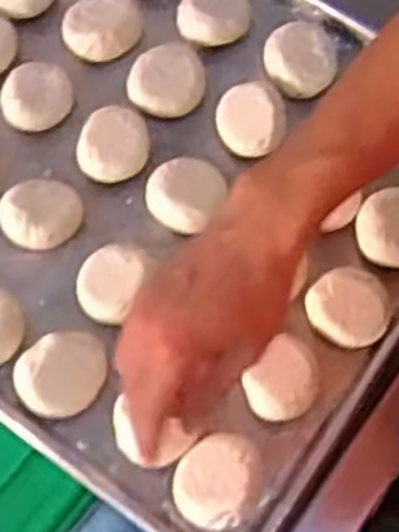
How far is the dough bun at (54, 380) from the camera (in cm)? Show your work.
Endpoints: (12, 371), (108, 371)
True size ~ 6.3 cm
Apparent size = 108 - 12 = 96 px
Focal length ~ 930 px
Depth = focal length * true size / apparent size = 930 * 6.3 / 96 = 61.0 cm
